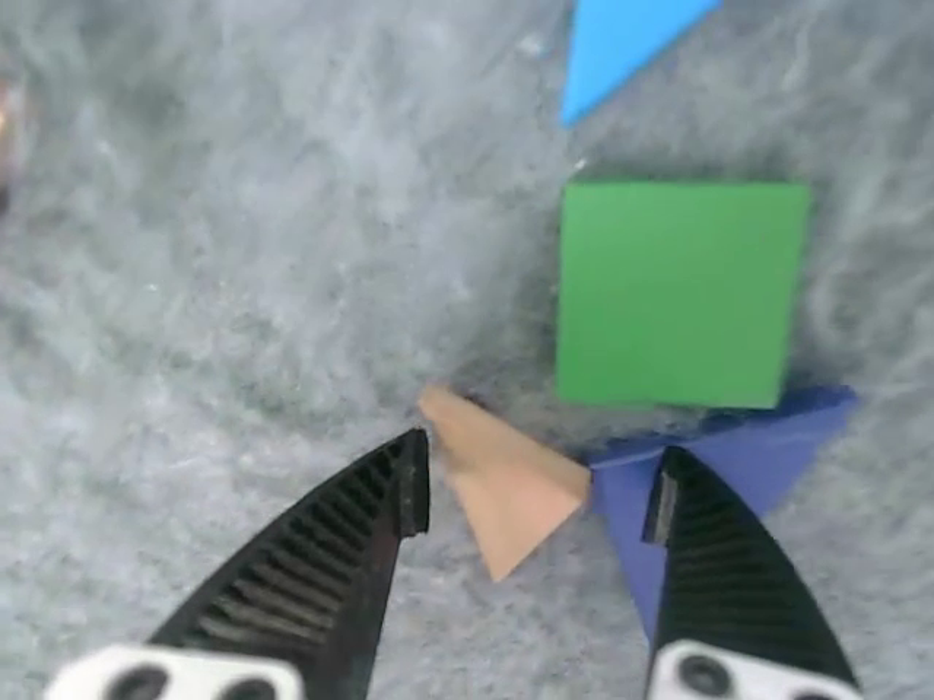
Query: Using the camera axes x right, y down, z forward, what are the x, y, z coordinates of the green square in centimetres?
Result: 2.8, -1.1, 9.4
